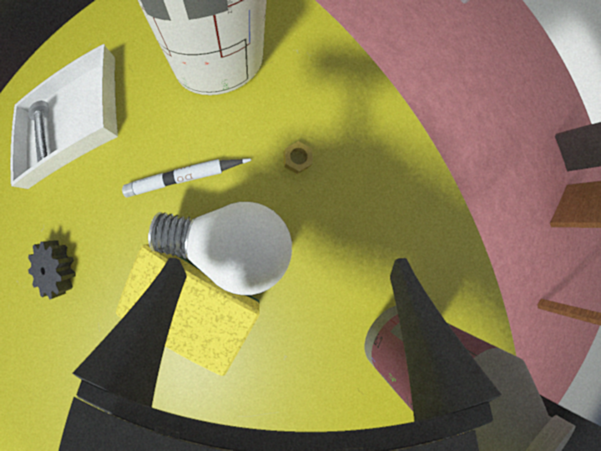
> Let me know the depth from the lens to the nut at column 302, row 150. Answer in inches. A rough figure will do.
7 in.
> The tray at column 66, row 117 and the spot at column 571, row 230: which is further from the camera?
The spot at column 571, row 230.
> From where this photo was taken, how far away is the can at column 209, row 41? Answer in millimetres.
107 mm.
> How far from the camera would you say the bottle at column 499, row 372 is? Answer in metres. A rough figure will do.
0.08 m.
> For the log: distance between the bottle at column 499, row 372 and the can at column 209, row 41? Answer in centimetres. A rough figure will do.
23 cm.
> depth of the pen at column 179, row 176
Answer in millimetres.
161 mm.
